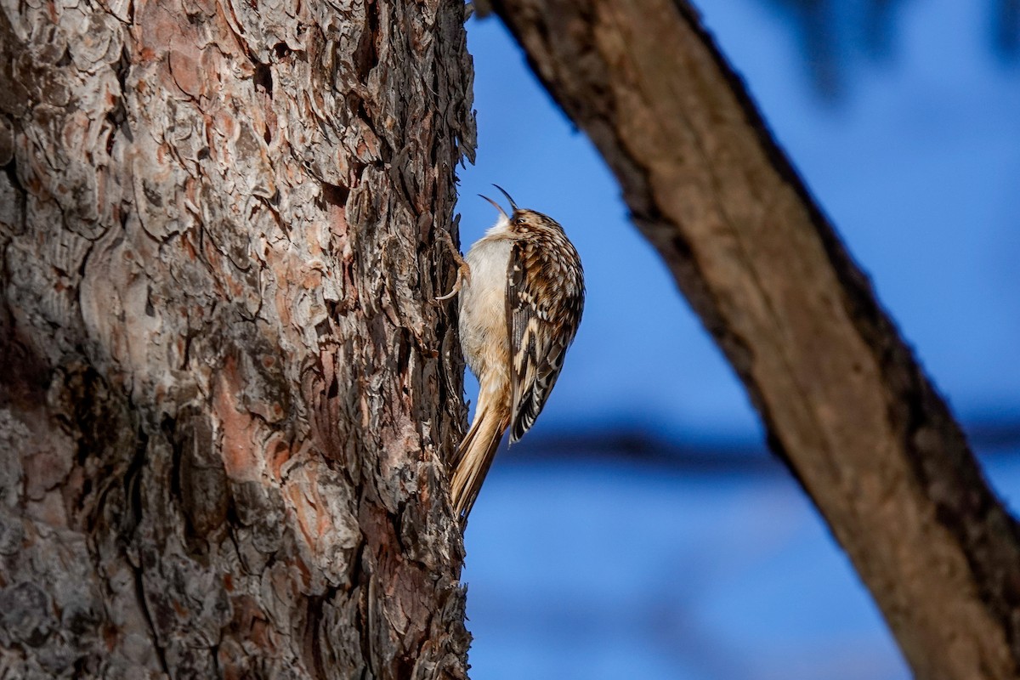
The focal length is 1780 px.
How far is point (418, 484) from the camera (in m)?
0.414
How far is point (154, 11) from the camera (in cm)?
40.3
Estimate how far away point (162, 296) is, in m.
0.388
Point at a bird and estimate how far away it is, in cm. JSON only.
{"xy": [513, 331], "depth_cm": 58.4}
